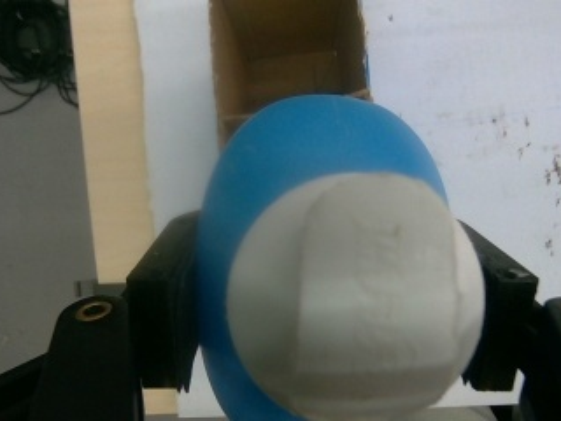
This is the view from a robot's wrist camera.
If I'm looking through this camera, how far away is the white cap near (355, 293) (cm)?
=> 5.7 cm
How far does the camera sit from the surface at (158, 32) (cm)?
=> 41.3 cm
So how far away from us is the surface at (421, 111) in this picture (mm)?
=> 393 mm
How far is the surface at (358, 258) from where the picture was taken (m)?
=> 0.058 m
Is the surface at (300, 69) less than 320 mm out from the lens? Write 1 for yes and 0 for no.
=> 0
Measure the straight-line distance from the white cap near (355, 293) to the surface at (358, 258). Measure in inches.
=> 0.2 in
